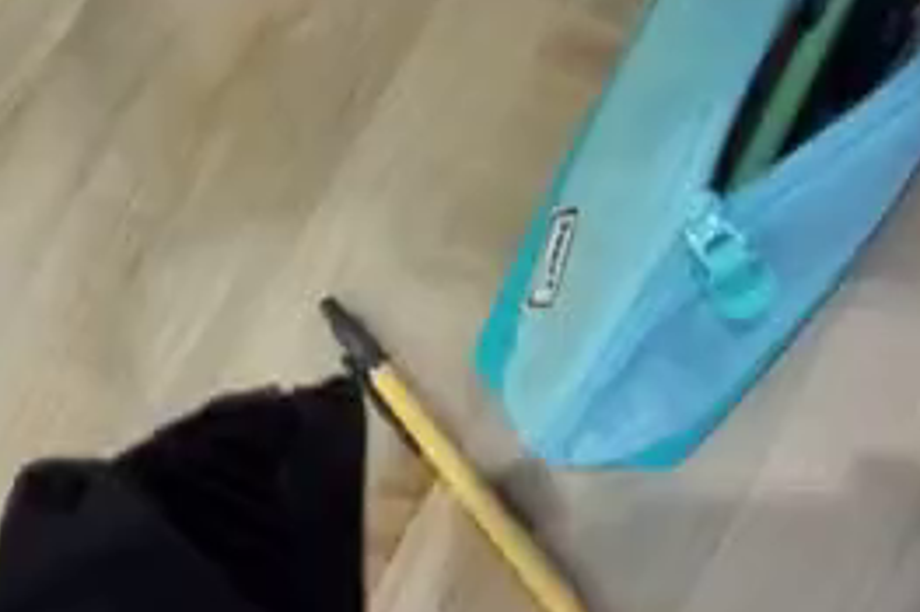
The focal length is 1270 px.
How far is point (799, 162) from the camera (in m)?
0.348
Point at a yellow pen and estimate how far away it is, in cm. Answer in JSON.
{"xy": [473, 494], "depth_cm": 42.6}
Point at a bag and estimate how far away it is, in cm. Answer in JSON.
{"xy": [683, 264], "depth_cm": 33.8}
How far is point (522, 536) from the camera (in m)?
0.420
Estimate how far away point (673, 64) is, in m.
0.367
